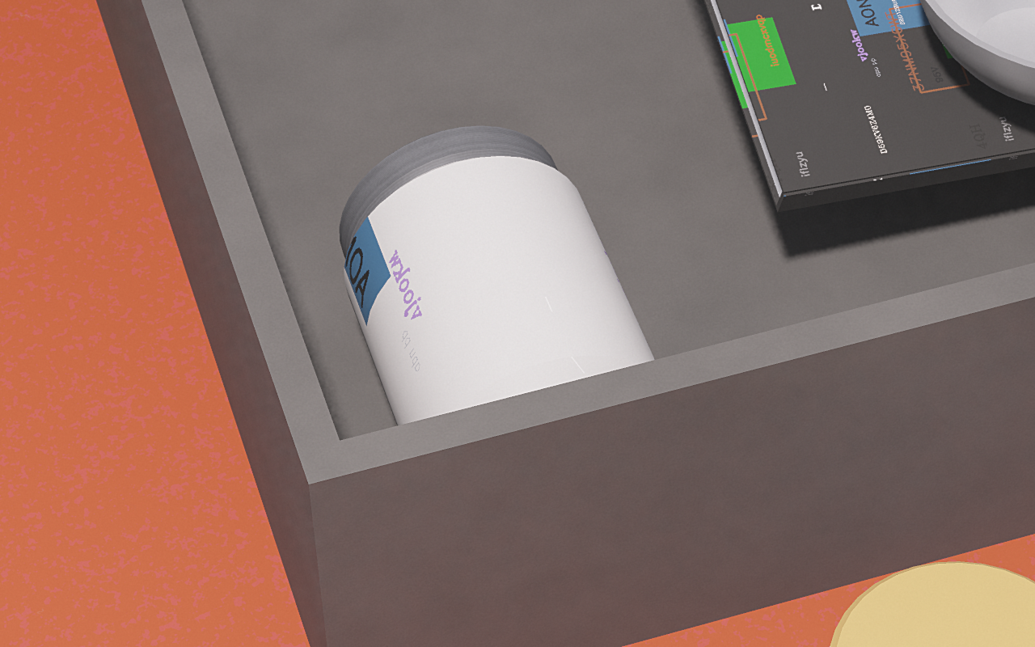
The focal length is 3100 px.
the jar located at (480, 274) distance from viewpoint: 0.96 m.
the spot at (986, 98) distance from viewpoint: 1.03 m.
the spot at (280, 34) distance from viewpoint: 1.15 m.
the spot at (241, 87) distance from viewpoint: 1.13 m.
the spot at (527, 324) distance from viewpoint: 0.94 m.
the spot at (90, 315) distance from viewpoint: 1.06 m.
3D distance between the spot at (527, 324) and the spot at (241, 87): 0.23 m.
